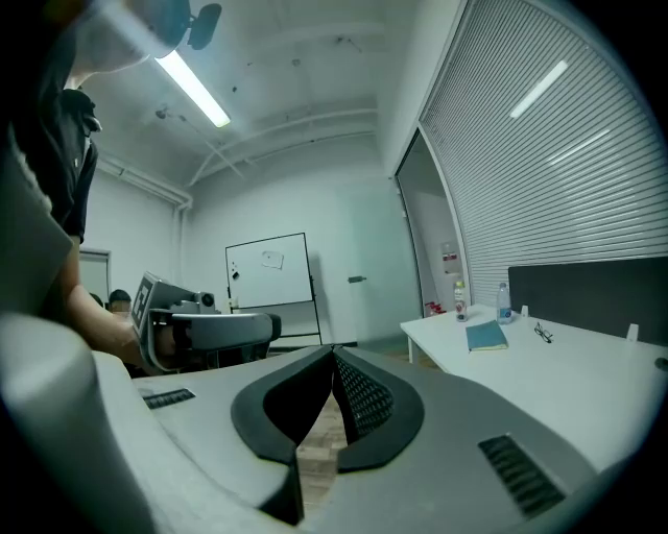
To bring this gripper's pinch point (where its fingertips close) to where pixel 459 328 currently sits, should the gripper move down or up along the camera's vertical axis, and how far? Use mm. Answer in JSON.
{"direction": "down", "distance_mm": 259}

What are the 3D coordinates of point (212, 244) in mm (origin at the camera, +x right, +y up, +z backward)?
(-2128, 353, -2324)

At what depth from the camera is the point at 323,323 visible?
219.8 cm

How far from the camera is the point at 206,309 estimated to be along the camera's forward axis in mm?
159

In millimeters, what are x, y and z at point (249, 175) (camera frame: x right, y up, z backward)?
(-1499, 1572, -2365)

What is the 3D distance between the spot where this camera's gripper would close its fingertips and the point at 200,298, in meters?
0.164

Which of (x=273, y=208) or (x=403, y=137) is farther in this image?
(x=273, y=208)

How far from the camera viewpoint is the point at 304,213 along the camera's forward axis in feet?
7.482

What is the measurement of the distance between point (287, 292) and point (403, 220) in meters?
1.780

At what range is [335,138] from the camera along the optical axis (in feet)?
7.501

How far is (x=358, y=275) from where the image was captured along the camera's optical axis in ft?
6.464

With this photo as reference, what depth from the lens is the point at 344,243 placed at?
201.1 cm

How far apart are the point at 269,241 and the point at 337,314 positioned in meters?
1.374

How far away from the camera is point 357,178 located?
226.9 cm

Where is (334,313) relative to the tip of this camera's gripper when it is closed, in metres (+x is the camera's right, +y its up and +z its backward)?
(-0.003, -0.642, -2.090)

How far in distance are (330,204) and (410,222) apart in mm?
1171

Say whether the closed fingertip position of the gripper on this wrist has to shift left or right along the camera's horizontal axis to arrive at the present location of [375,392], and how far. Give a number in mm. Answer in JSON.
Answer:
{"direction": "right", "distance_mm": 25}

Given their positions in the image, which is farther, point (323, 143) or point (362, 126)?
point (323, 143)

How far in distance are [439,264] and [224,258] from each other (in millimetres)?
3392

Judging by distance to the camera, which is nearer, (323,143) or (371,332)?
(371,332)

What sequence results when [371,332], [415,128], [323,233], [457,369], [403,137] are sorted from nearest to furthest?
[457,369] → [415,128] → [403,137] → [371,332] → [323,233]

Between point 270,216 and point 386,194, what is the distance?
1.744m

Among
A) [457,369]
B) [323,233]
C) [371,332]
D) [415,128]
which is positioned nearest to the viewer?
[457,369]

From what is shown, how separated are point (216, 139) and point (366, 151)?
99.34 inches

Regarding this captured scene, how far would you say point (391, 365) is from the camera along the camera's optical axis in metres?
0.074

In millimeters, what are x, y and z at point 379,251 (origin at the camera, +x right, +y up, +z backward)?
(563, 166, -1964)

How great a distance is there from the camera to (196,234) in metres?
2.350
